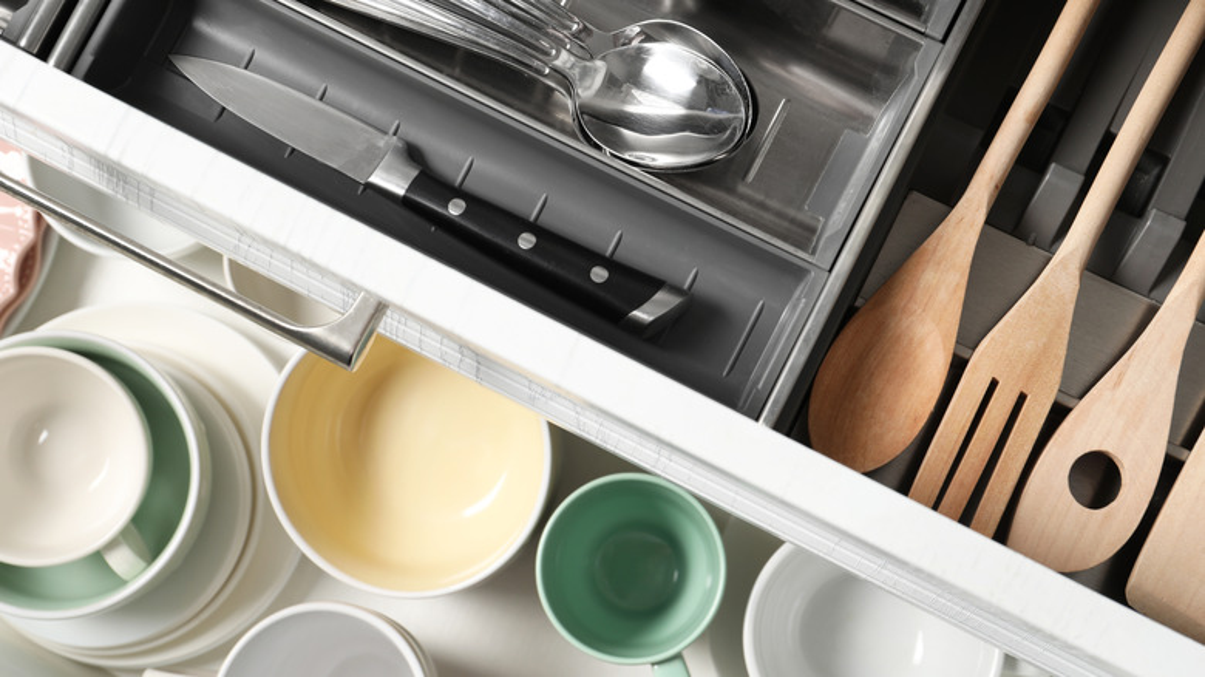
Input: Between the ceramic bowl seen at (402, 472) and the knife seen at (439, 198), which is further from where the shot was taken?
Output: the ceramic bowl
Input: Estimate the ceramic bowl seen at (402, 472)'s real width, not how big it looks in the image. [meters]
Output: 0.144 meters
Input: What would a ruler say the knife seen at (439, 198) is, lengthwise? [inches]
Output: 9.1 inches
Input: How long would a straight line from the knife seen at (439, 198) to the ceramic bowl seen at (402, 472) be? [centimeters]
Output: 20.0 centimeters
